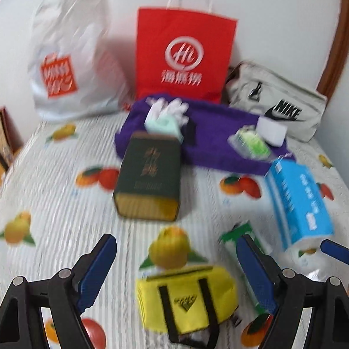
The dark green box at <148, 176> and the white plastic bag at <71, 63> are 291 mm apart.
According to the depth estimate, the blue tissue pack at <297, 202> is 228 mm from the camera.
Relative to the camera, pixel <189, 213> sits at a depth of 261 mm.
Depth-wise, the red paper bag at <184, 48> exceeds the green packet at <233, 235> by 119 mm.
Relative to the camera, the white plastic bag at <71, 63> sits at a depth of 267 mm.
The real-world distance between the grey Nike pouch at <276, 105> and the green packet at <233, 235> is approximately 402 mm.
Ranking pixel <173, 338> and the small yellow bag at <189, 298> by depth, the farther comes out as the small yellow bag at <189, 298>.
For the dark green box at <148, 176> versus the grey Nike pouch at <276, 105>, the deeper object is the grey Nike pouch.
